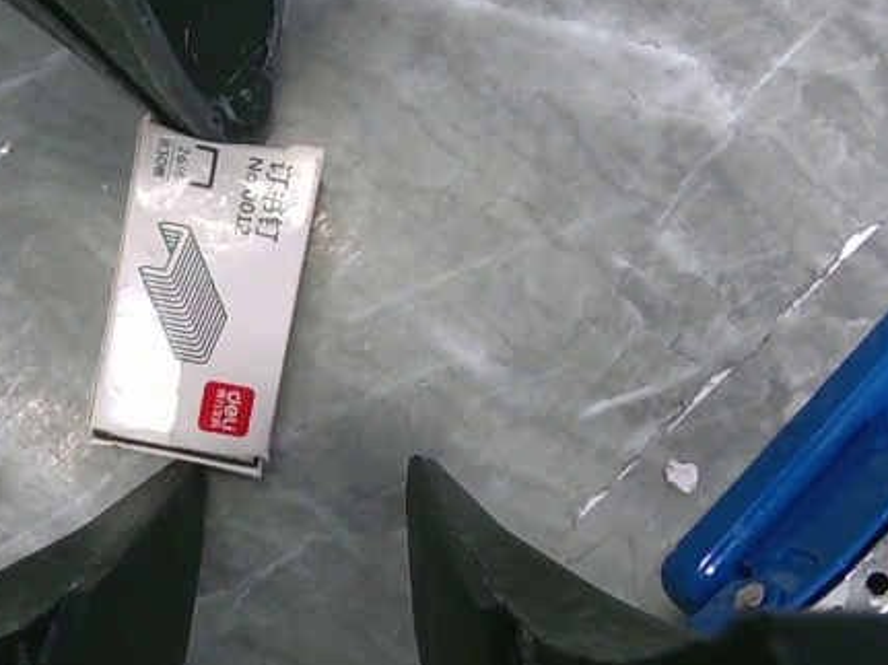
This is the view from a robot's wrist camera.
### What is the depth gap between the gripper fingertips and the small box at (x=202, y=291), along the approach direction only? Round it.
2 centimetres

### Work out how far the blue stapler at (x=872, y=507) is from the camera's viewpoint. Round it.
13 centimetres

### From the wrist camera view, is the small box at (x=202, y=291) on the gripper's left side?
yes

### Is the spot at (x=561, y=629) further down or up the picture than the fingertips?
down

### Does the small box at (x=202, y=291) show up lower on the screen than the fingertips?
no

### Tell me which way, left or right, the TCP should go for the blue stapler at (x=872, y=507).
right

